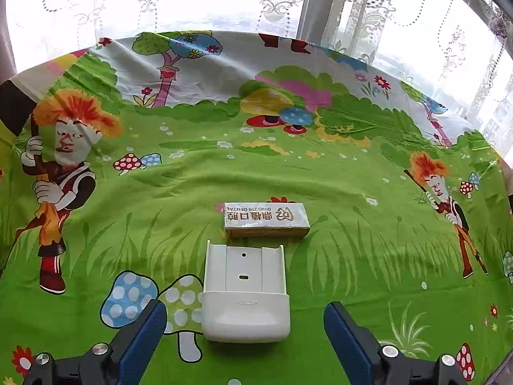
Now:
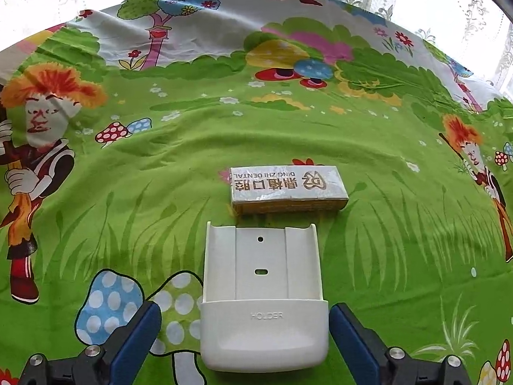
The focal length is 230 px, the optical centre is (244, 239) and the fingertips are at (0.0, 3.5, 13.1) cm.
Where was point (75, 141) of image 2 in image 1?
[96, 165]
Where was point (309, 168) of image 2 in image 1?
[282, 205]
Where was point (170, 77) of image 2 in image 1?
[176, 117]
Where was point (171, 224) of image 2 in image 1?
[179, 241]
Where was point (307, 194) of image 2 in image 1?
[279, 224]
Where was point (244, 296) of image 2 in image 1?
[231, 290]
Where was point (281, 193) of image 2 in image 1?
[259, 223]
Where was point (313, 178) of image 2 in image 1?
[284, 212]
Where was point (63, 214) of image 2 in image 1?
[89, 226]
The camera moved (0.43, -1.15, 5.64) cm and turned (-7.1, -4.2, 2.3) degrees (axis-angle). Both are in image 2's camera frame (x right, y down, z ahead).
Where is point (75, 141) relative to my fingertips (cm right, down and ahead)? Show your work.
In image 1: (96, 165)
Lens distortion: too large to triangulate
Estimated depth ≈ 17.3 cm
Right of the camera ≈ -17.3 cm
Down from the camera ≈ -10.1 cm
Offset = (right, down, depth) − fingertips = (-17.3, -10.1, 17.3) − (0.0, 3.5, 13.1) = (-17.3, -13.6, 4.2) cm
Between the fingers? no
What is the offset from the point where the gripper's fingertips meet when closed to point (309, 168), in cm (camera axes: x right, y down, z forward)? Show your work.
In image 1: (282, 205)
Lens distortion: too large to triangulate
Estimated depth ≈ 15.0 cm
Right of the camera ≈ 4.6 cm
Down from the camera ≈ -5.0 cm
Offset = (right, down, depth) − fingertips = (4.6, -5.0, 15.0) − (0.0, 3.5, 13.1) = (4.6, -8.5, 1.9) cm
Between the fingers? no
